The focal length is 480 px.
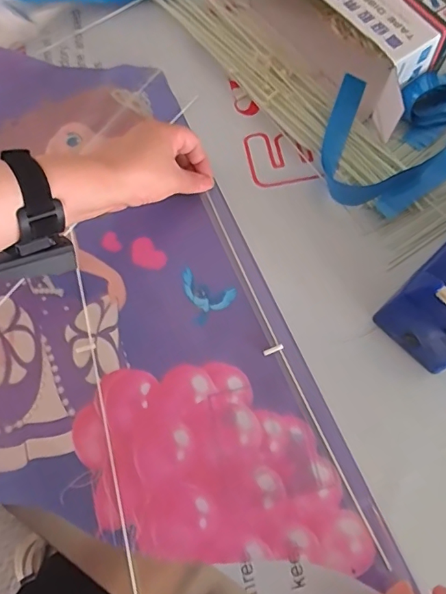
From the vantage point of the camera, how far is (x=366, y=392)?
1.411 feet

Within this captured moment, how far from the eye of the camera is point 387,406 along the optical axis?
16.71 inches

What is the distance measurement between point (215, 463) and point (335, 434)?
0.104 metres

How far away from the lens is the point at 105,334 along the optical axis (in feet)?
1.411

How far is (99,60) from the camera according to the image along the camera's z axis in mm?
543

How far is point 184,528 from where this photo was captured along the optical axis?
0.379 metres

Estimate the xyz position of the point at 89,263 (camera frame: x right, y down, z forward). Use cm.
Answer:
(-12.6, -3.2, 45.1)

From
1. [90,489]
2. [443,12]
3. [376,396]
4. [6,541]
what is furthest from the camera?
[6,541]

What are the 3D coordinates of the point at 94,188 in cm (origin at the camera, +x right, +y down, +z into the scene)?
(-10.1, -8.5, 37.1)

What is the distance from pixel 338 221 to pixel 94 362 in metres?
0.270

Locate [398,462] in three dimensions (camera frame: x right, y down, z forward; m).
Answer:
(0.145, 0.137, 0.407)

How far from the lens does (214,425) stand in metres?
0.405

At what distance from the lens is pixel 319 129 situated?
1.614ft

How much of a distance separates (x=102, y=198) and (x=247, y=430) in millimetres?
224

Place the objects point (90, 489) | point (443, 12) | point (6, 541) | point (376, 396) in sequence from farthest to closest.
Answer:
1. point (6, 541)
2. point (443, 12)
3. point (376, 396)
4. point (90, 489)

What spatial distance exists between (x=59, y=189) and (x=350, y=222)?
278mm

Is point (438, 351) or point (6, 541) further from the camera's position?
point (6, 541)

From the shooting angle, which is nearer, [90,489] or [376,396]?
[90,489]

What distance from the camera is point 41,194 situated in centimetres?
34.9

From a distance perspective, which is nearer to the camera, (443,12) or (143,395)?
(143,395)

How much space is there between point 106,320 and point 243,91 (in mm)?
292

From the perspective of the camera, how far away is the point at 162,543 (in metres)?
0.376

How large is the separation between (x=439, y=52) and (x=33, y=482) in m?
0.561
